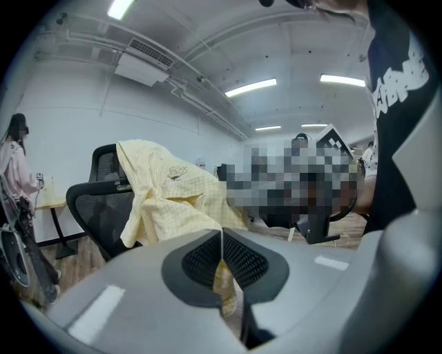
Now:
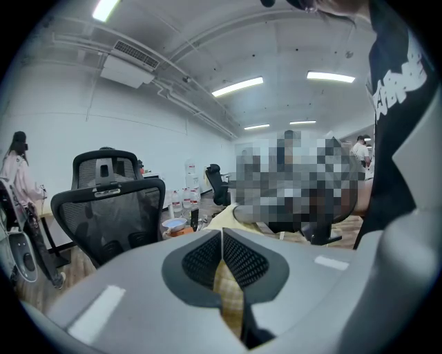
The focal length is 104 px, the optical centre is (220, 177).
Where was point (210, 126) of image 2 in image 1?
[221, 126]
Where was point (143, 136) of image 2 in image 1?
[156, 133]
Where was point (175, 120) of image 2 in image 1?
[188, 119]
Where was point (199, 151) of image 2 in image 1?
[209, 150]
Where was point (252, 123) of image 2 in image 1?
[263, 124]
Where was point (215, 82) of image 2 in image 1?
[228, 82]
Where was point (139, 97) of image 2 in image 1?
[153, 95]
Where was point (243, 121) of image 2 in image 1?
[254, 122]
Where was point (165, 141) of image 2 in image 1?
[177, 139]
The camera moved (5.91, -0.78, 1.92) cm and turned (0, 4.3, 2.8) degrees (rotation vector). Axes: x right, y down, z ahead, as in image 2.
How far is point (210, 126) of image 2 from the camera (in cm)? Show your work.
In image 1: (221, 126)
Lens distortion: small
With the camera's turn undone = (221, 126) rotated by (0, -4.3, -2.8) degrees = (211, 126)
Parallax in x = 211 - 210 = 1 px, too small to triangulate
Depth: about 447.1 cm
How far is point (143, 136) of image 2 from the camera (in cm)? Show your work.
In image 1: (156, 133)
Lens distortion: too large to triangulate
Depth: about 196.5 cm
